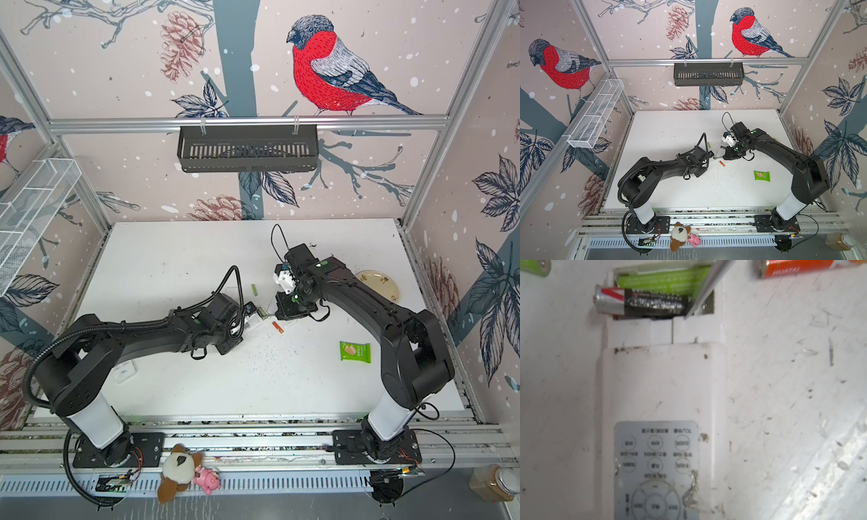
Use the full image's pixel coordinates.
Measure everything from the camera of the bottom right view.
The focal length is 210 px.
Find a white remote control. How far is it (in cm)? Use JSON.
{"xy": [663, 382], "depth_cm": 8.5}
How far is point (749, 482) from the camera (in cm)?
9.4
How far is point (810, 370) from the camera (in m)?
0.089
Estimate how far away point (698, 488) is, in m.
0.082
